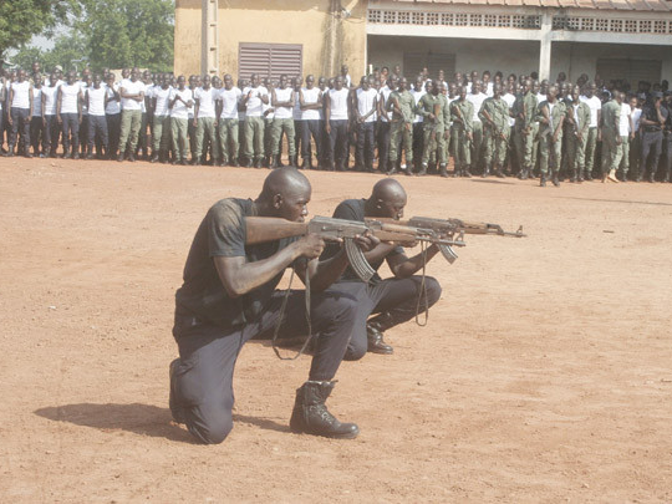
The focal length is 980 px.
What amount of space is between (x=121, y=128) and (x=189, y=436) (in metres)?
16.2

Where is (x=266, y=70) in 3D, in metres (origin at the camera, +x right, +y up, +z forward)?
(-1.76, 4.64, 24.95)

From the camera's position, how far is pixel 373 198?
6.57m

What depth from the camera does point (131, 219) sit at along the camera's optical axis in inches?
497

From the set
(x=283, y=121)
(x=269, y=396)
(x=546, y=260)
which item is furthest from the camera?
(x=283, y=121)

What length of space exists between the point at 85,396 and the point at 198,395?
1.11m

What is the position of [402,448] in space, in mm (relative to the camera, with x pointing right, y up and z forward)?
(334, -987, 4910)

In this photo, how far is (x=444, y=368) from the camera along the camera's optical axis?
6437 mm

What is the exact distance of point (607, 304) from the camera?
27.7 ft

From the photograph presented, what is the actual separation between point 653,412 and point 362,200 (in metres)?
2.35

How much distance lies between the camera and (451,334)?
24.3 feet

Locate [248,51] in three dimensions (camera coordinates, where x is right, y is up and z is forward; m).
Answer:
(-2.25, 5.13, 24.99)

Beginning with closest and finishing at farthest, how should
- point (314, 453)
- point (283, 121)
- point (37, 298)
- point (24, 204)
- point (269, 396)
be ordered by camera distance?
point (314, 453) < point (269, 396) < point (37, 298) < point (24, 204) < point (283, 121)

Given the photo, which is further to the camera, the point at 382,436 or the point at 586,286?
the point at 586,286

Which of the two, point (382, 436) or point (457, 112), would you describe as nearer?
point (382, 436)

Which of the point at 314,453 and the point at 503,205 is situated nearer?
the point at 314,453

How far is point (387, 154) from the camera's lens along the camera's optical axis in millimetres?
20340

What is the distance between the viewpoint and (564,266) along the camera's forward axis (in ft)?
33.3

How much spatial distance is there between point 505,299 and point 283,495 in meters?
4.71

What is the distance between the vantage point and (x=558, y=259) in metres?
10.6

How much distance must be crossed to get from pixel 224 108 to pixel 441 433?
1569 centimetres

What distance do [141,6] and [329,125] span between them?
186ft

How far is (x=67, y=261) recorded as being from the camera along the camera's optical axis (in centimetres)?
979
